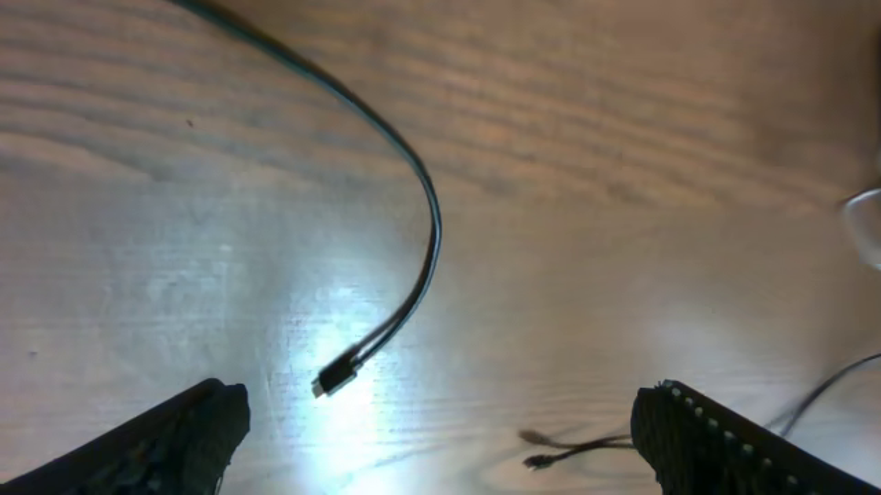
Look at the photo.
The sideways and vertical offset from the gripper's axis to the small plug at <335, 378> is 6.3 cm left and 11.2 cm down.
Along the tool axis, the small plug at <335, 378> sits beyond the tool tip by 13.1 cm.
